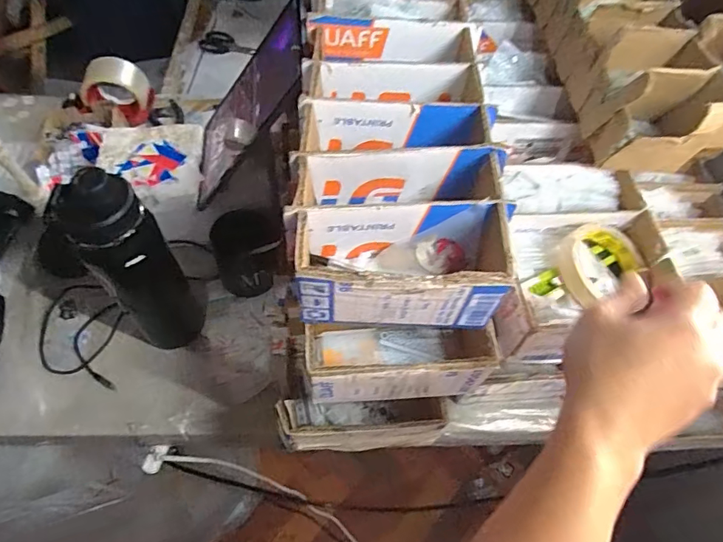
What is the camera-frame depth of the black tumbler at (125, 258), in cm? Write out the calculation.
Edge pixels: (71, 178), (197, 338)
Physical span across the view ≈ 22.1 cm
Span in the image = √((197 − 71)² + (338 − 178)²) = 204 px
Focal length ≈ 470 px
Distance = focal length × physical span ÷ span in the image = 470 × 22.1 ÷ 204 = 50.9 cm
